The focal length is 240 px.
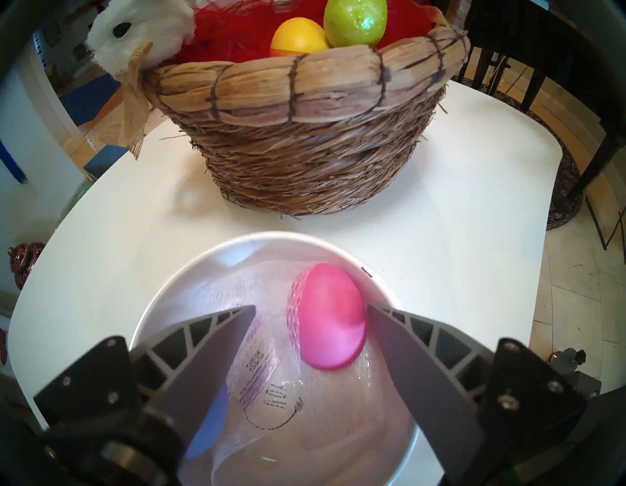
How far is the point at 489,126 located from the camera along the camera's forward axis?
259 millimetres

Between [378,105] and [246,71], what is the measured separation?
6.2 cm

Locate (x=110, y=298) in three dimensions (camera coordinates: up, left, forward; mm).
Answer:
(-46, 168, 173)

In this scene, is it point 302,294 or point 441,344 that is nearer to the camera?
point 441,344

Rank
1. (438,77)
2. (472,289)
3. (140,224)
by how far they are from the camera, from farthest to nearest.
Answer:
1. (140,224)
2. (472,289)
3. (438,77)

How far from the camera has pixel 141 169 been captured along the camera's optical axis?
0.25 m

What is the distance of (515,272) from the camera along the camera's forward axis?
0.546ft

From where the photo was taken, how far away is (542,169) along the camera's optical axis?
22.1 centimetres

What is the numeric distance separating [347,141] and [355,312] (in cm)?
9.0

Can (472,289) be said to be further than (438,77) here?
Yes

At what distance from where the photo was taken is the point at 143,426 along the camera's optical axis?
0.149 feet

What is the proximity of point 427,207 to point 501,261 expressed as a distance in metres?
0.07

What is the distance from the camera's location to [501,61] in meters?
1.09

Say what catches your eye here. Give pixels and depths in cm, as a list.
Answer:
- white bowl [190, 267]: 12.9 cm
- pink egg [327, 318]: 11.4 cm

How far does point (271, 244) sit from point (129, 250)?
0.15 m

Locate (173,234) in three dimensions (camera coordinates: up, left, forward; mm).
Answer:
(7, 123, 201)

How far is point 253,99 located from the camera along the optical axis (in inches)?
3.75

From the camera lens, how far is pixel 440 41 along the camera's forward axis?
0.10 metres
